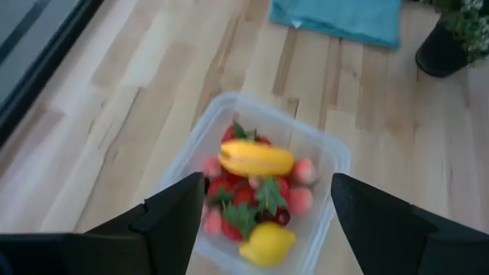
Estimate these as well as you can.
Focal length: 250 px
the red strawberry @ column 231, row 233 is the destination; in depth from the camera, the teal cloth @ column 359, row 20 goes closer
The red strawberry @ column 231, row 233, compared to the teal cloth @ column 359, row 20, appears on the left side in the image.
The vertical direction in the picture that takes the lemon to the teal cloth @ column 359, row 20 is up.
